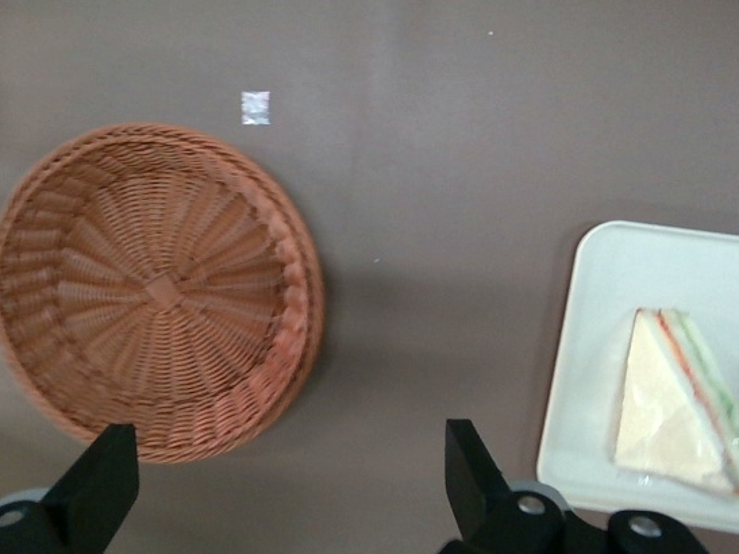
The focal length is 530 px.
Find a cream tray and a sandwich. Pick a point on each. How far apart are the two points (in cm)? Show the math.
Cream tray: at (593, 351), depth: about 47.0 cm
Sandwich: at (681, 407), depth: about 46.4 cm
Offset across the image: about 8.9 cm
Depth offset = 47.0 - 46.4 = 0.6 cm
Total distance = sqrt(offset across the image^2 + depth offset^2) = sqrt(8.9^2 + 0.6^2) = 8.9 cm
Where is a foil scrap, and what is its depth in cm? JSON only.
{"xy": [256, 107], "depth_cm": 47.3}
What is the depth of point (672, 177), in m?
0.453
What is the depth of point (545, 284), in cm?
47.0
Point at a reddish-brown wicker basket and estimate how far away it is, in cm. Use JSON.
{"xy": [147, 291], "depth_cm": 48.5}
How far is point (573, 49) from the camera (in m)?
0.448
